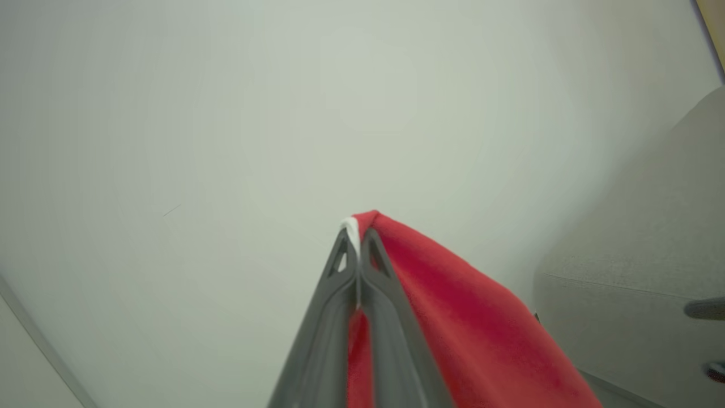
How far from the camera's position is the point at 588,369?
0.550 m

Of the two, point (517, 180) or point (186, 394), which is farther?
point (517, 180)

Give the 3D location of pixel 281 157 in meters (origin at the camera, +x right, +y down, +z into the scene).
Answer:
(-0.200, -0.143, 0.676)

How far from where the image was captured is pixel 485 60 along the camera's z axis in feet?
2.674

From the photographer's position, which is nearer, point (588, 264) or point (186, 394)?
point (588, 264)

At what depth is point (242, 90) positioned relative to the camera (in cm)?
65.5

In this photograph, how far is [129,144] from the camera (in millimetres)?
599

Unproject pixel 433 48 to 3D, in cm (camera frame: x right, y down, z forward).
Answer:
(20.0, -47.6, 77.3)

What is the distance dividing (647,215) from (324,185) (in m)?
0.671

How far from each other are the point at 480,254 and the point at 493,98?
47.3cm

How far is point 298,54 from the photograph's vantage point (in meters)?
0.684

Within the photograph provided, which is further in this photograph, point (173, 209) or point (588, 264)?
point (173, 209)

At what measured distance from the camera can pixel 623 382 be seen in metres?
0.483

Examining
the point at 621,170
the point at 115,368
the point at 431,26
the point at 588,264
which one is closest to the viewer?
the point at 588,264

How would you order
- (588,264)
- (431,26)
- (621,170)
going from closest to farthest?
(588,264) → (431,26) → (621,170)

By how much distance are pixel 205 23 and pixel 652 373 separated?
1.133 metres

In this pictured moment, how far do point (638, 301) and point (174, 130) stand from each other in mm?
949

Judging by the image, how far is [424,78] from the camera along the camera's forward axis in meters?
0.768

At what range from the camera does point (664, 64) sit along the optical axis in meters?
1.019

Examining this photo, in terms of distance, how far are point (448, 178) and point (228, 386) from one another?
769mm

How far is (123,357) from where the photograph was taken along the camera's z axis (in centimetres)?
58.0

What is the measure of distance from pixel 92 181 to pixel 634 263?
106.2 centimetres

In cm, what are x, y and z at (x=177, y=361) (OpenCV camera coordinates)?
(-42.2, 33.2, 60.6)
